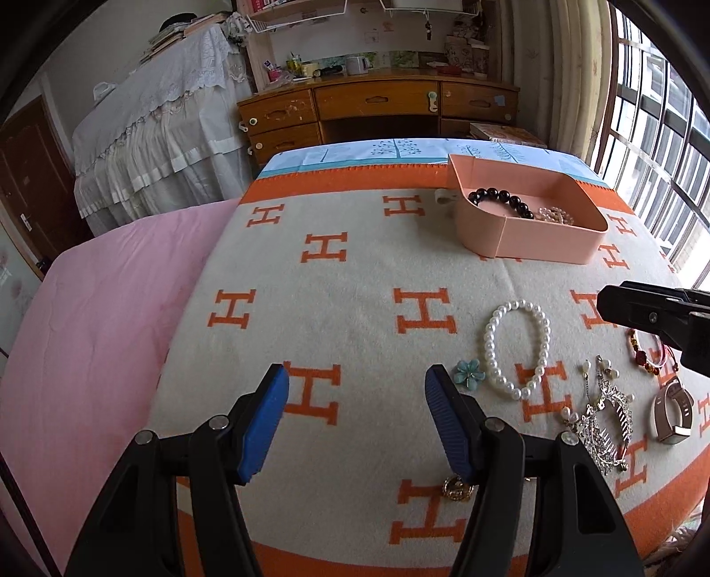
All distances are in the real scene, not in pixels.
**Question:** The spot at pixel 430,521 and the spot at pixel 345,171: distance? No need to be exact. Don't use digits.
**Answer:** four hundred twenty millimetres

**Question:** The spot at pixel 377,116 and the spot at pixel 140,255: distance? No need to be exact. Don't use digits.
**Answer:** one thousand seventy-nine millimetres

**Question:** The spot at pixel 443,326 and the spot at pixel 207,154: distance? No need to be exact. Don't use digits.
**Answer:** one thousand two hundred sixty-eight millimetres

**Question:** Is the camera more than 80 millimetres away from the spot at pixel 430,521? (Y/N)
**Answer:** Y

**Question:** distance camera the spot at pixel 443,326
No need to be exact. Don't use digits.
**Answer:** two hundred one millimetres

**Question:** Which is farther away in this picture, the spot at pixel 377,116 or the spot at pixel 404,375?
**Answer:** the spot at pixel 377,116

